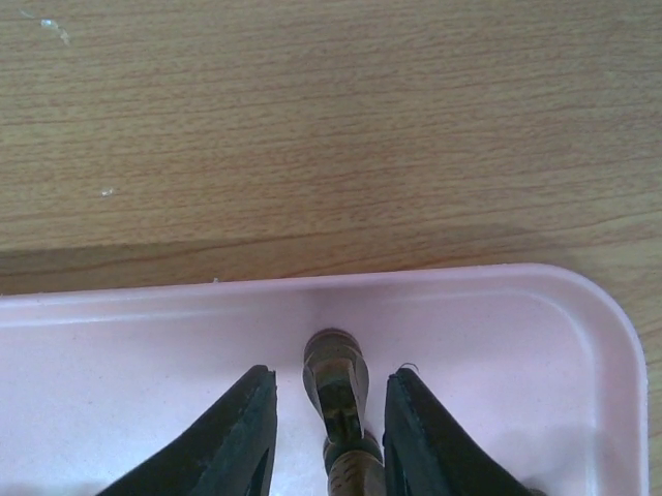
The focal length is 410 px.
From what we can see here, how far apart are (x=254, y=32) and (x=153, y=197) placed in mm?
55

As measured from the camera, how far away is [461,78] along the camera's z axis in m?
0.118

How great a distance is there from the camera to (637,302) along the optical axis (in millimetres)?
125

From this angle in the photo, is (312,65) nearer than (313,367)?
No

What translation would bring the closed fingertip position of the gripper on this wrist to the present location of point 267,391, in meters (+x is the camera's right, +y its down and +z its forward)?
(-0.013, -0.007, -0.019)

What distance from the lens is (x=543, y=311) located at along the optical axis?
12.0cm

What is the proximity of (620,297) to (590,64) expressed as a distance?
71 millimetres

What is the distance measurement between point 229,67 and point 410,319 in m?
0.088

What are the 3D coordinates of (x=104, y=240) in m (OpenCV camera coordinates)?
(-0.064, -0.002, 0.114)

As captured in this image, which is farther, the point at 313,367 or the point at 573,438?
the point at 573,438

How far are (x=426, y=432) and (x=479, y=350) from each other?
0.213 feet

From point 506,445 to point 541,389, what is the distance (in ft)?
0.067

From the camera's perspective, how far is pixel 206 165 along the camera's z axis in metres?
0.115

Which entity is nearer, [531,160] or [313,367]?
[313,367]

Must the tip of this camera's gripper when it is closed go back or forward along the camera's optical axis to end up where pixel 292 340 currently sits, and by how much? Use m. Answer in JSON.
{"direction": "forward", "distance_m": 0.021}

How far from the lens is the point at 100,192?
0.113m

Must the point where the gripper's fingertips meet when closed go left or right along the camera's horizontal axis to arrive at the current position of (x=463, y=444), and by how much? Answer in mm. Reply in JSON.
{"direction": "right", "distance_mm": 18}

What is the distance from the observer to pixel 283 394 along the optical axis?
4.61 inches

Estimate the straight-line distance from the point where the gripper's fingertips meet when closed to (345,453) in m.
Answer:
0.025

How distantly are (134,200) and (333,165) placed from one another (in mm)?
57

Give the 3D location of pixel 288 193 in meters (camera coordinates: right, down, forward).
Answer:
(-0.012, -0.015, 0.116)

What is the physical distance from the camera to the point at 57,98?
11.1cm

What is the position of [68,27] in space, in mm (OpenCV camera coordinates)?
(-72, -60, 110)

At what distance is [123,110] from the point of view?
112 mm

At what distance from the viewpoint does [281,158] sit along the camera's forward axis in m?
0.116
